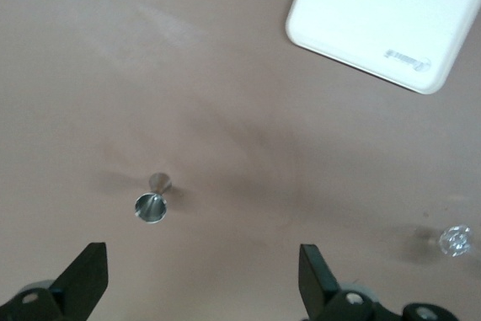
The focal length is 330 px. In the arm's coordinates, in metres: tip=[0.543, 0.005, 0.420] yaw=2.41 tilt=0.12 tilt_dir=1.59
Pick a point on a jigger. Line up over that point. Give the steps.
Jigger: at (150, 207)
Where the gripper would land: (198, 134)
Error right in the image ~ -0.076 m
Error up in the image ~ -0.094 m
Image right, in the arm's axes = (cos(yaw), sin(yaw)) = (cos(2.41), sin(2.41)) = (-0.744, 0.668)
Image up, in the arm's axes = (-sin(yaw), cos(yaw)) = (-0.668, -0.744)
Move = error right * image right + error up * image up = -0.076 * (-0.744, 0.668) + (-0.094) * (-0.668, -0.744) = (0.119, 0.019) m
Goal = tip + move = (0.543, 0.005) + (0.119, 0.019) = (0.662, 0.024) m
Distance to move = sqrt(0.119**2 + 0.019**2) = 0.121 m
Lined up before the move (within 0.02 m)? 0.121 >= 0.02, so no
